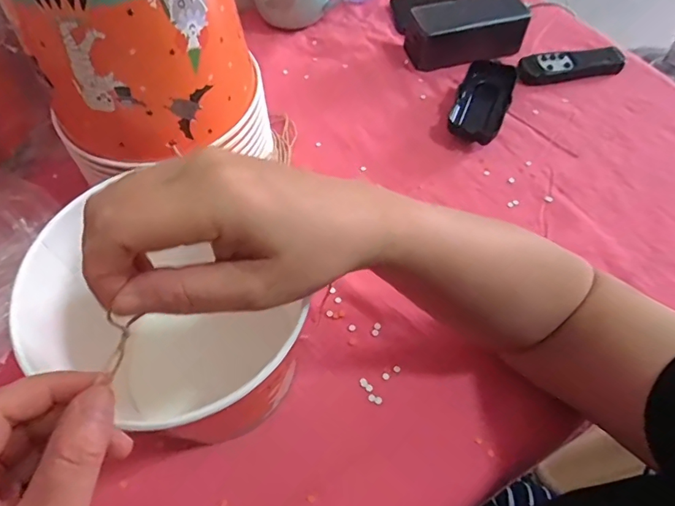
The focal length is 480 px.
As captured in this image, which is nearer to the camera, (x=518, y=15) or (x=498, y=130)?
(x=498, y=130)

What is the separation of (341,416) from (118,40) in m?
0.28

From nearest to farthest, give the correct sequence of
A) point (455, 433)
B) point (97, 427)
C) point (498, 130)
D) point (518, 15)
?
point (97, 427) → point (455, 433) → point (498, 130) → point (518, 15)

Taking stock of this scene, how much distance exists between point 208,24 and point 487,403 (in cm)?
32.2

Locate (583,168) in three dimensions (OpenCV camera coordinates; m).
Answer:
(0.243, -0.084, 0.488)

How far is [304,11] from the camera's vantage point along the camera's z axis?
0.58 m

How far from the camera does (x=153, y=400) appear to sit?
13.74 inches

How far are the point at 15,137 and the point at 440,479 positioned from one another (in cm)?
48.8

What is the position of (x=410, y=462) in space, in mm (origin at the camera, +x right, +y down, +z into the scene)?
(51, 148, 340)

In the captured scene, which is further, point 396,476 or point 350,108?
point 350,108

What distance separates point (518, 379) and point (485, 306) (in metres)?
0.09

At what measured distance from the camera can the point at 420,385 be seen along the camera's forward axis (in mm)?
368

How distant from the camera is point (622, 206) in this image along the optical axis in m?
0.47

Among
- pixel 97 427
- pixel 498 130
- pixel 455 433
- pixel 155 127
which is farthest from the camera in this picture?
pixel 498 130

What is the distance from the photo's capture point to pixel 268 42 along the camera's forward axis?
22.82 inches

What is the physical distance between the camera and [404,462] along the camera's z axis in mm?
340

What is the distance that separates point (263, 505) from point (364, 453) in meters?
0.08

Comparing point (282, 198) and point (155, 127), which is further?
point (155, 127)

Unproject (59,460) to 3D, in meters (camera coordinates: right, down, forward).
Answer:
(-0.098, 0.074, 0.165)

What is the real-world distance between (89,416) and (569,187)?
0.45 m

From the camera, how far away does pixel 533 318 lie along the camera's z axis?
312 millimetres

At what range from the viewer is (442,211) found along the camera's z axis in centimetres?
27.2

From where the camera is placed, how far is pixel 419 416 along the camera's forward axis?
356mm
